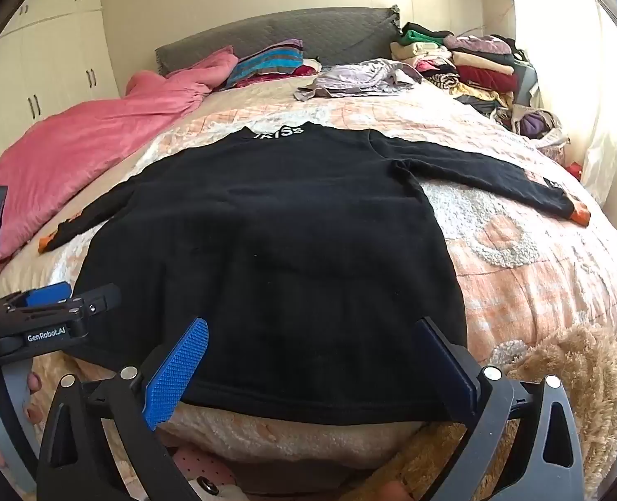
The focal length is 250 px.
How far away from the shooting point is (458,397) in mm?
63

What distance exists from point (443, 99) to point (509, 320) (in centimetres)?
87.4

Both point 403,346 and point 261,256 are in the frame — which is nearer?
point 403,346

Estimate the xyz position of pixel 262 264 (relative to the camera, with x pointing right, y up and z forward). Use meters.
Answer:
(-0.038, -0.012, 0.205)

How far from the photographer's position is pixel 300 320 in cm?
17.7

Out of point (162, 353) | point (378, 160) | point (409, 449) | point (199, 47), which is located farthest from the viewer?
point (199, 47)

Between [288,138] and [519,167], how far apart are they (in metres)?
0.408

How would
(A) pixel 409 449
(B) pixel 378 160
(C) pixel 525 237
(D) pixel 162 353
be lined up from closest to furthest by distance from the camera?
(D) pixel 162 353, (A) pixel 409 449, (C) pixel 525 237, (B) pixel 378 160

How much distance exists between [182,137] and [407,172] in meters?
0.606

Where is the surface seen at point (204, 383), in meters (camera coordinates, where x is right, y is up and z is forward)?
(-0.079, -0.102, 0.162)

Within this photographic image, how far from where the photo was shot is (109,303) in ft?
0.472

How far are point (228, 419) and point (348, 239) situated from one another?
7.18 inches

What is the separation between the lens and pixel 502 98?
3.671ft

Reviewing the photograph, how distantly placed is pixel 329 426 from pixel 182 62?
2.541 meters

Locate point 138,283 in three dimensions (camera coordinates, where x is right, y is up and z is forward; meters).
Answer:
(-0.171, -0.033, 0.213)

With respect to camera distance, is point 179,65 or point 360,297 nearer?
point 360,297

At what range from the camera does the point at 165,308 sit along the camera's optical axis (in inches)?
7.51

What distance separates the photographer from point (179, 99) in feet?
3.068

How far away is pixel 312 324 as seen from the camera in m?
0.174

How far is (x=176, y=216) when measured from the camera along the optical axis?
0.859 feet

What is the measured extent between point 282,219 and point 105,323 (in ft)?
0.721

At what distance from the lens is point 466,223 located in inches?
8.86

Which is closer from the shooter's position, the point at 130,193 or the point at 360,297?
the point at 360,297
